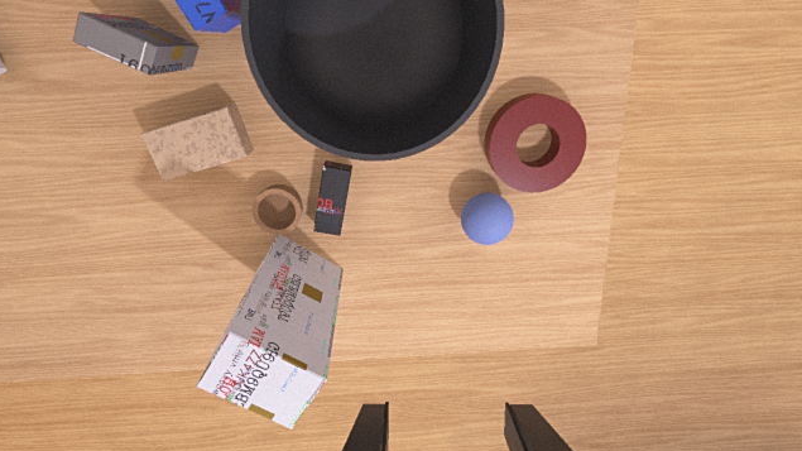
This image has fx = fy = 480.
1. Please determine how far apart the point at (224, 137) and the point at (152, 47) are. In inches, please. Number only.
3.0
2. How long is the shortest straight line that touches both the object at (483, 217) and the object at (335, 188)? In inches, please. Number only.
3.4
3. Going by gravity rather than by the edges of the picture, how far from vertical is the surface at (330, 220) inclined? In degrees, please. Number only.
90
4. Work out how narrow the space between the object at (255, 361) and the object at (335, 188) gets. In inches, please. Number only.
0.9
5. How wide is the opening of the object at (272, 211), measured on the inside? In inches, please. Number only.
1.1
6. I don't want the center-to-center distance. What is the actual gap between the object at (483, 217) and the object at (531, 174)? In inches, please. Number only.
0.4
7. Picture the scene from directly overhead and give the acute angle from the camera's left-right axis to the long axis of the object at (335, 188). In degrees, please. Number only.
78
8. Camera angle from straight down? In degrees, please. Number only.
21
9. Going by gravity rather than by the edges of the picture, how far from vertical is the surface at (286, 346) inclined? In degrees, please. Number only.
0
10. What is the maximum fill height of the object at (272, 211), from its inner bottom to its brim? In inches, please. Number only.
0.6
